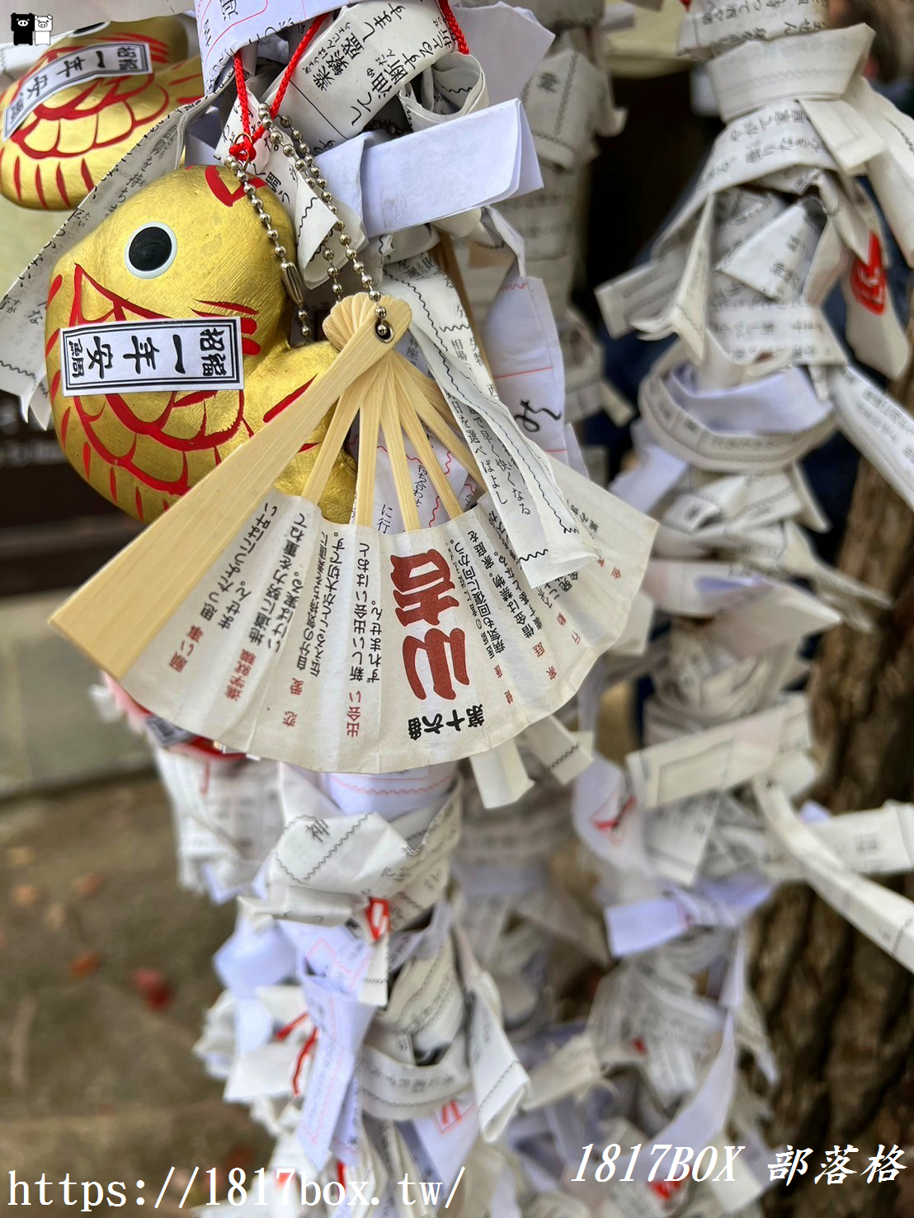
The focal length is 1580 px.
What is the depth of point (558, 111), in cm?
34.9
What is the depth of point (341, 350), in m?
0.268
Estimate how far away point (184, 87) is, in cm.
30.9
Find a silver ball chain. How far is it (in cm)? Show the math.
Location: (337, 229)
Opposite edges: (260, 107), (382, 339)
Size in pixels = sqrt((382 - 260)**2 + (339 - 107)**2) = 262 px
Actual size ~ 4.6 cm
Distance from the camera = focal length * actual size / size in pixels = 1580 * 4.6 / 262 = 27.7 cm
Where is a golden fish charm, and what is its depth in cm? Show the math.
Location: (186, 280)
Opposite edges: (176, 171), (190, 485)
Size in pixels = sqrt((190 - 176)**2 + (485 - 171)**2) = 314 px
Actual size ~ 5.4 cm
Distance from the camera = focal length * actual size / size in pixels = 1580 * 5.4 / 314 = 27.2 cm
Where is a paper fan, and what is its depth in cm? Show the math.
Location: (355, 594)
Opposite edges: (53, 618), (643, 574)
Size in pixels = sqrt((643 - 53)**2 + (618 - 574)**2) = 592 px
Actual size ~ 9.9 cm
Distance from the camera = focal length * actual size / size in pixels = 1580 * 9.9 / 592 = 26.4 cm
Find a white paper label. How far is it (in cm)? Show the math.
Location: (153, 356)
Opposite edges: (63, 360), (240, 351)
Size in pixels = sqrt((240 - 63)**2 + (360 - 351)**2) = 177 px
Actual size ~ 3.0 cm
Distance from the camera = focal length * actual size / size in pixels = 1580 * 3.0 / 177 = 26.8 cm
